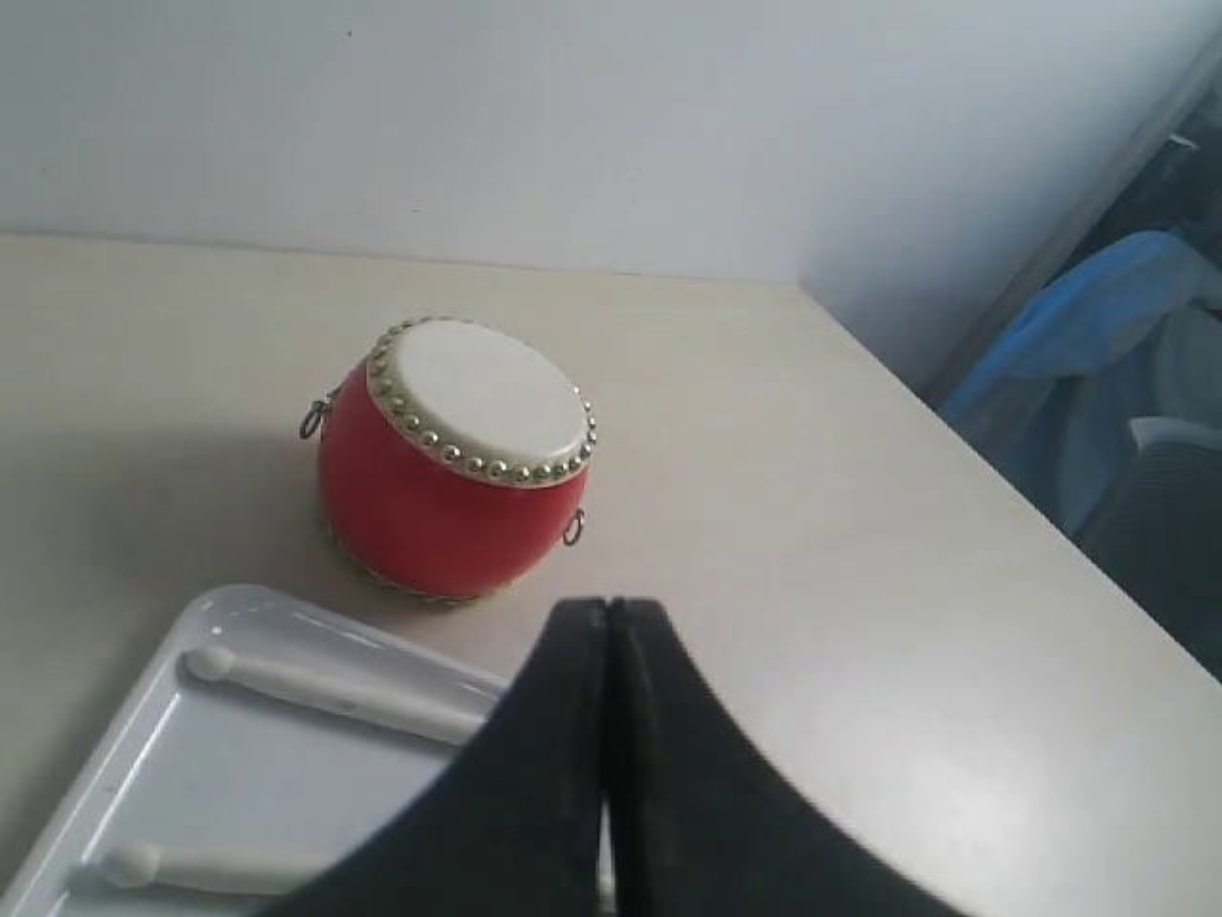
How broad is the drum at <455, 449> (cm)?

14.5 cm

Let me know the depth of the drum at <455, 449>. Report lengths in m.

0.431 m

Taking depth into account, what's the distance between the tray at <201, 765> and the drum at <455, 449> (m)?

0.161 m

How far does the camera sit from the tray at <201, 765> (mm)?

371 mm

